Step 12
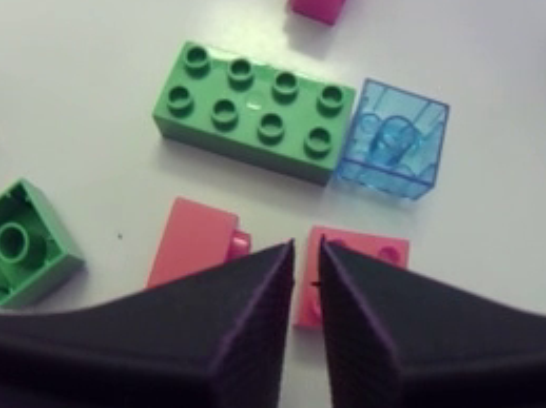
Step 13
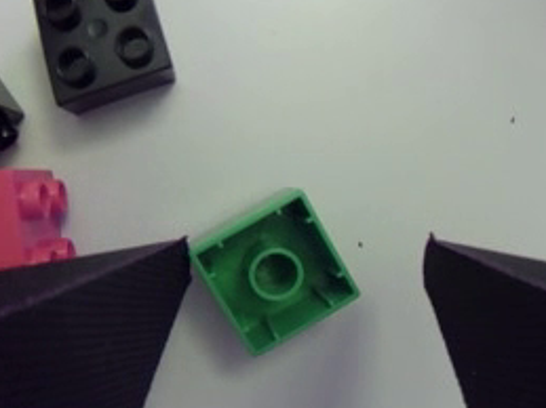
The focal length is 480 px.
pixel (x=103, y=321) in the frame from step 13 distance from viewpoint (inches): 3.4
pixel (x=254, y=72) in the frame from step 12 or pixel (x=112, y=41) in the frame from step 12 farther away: pixel (x=112, y=41) in the frame from step 12
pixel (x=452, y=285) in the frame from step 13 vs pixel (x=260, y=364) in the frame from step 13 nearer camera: pixel (x=452, y=285) in the frame from step 13
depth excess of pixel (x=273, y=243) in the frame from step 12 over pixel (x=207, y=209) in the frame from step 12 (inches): 1.2
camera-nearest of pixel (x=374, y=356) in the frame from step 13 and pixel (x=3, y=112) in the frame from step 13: pixel (x=3, y=112) in the frame from step 13
